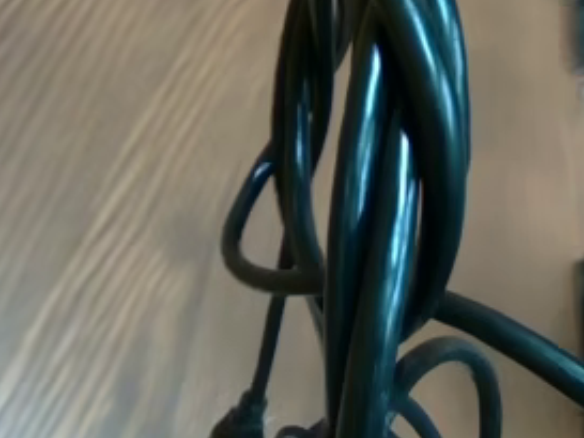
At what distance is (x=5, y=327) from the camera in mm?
384

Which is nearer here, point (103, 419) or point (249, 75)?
point (103, 419)

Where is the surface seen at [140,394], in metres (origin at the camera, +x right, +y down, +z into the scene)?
(-0.082, 0.096, 0.388)

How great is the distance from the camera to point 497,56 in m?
0.700

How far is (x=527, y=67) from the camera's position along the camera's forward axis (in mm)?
710

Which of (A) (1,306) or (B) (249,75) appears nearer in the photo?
(A) (1,306)

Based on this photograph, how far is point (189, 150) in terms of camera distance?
49.4 centimetres

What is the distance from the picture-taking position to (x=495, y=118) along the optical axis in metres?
0.640

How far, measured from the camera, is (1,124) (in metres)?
0.453

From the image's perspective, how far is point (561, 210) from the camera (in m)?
0.601

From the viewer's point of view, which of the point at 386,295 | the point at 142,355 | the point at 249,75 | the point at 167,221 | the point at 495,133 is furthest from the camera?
the point at 495,133

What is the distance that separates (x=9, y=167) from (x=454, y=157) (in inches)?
16.07

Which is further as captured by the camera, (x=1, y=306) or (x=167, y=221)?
(x=167, y=221)

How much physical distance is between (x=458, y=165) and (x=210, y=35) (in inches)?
20.32

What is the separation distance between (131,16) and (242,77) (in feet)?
0.315

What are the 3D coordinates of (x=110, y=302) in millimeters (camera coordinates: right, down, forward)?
(-104, 48, 412)

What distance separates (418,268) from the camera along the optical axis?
83mm

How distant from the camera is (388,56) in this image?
78 mm

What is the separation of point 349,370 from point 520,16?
0.766m

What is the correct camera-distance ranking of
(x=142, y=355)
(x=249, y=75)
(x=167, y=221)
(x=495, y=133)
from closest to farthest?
(x=142, y=355) → (x=167, y=221) → (x=249, y=75) → (x=495, y=133)

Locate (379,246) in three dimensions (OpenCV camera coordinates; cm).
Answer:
(1.0, 0.3, 7.8)

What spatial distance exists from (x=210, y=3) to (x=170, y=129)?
5.86 inches

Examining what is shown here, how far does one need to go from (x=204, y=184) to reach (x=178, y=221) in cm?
3.6
